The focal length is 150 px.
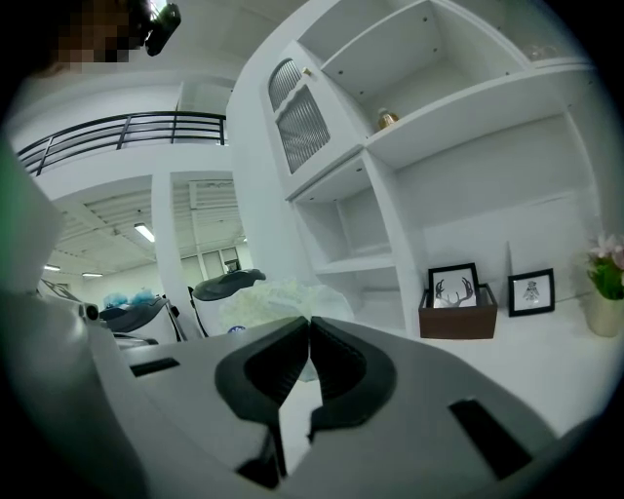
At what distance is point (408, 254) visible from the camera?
0.997 feet

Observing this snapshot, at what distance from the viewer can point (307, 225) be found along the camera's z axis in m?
0.484

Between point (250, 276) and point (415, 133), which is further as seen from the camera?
point (250, 276)

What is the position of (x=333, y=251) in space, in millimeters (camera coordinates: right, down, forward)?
(81, 18, 547)

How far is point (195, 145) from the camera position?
141.4 centimetres

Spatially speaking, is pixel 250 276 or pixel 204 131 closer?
pixel 250 276

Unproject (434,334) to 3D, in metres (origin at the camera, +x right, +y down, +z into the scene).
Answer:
(0.320, 0.229, 0.286)

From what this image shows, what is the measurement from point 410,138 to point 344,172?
0.581 feet

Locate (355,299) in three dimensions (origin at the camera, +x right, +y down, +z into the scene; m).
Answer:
(0.178, 0.216, 0.575)

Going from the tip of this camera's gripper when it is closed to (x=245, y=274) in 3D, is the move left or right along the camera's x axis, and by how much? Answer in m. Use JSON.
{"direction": "left", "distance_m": 0.433}

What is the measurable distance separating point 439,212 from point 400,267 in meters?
0.272

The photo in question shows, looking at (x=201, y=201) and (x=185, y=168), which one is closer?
(x=185, y=168)

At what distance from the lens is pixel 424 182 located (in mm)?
378

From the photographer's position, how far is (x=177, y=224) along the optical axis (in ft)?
8.768

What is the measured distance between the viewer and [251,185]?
1.306 meters

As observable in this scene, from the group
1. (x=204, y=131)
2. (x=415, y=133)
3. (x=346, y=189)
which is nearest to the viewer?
(x=415, y=133)

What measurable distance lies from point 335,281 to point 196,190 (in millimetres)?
2640

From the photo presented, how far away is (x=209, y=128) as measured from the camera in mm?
1690

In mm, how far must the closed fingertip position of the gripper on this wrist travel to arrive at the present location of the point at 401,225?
307

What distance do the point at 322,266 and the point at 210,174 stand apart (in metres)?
2.054

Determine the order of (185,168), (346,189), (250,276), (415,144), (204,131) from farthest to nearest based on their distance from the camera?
(204,131)
(185,168)
(250,276)
(346,189)
(415,144)

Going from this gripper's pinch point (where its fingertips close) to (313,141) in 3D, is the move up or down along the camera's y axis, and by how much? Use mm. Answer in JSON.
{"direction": "up", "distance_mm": 338}

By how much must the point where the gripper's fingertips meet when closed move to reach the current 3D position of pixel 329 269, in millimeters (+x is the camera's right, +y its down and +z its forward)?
(55, 11, 310)

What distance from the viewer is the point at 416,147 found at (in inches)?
11.29

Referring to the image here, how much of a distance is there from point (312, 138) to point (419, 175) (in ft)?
1.152

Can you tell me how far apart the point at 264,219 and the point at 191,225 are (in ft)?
10.486

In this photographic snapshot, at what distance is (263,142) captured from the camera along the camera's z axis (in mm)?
1012
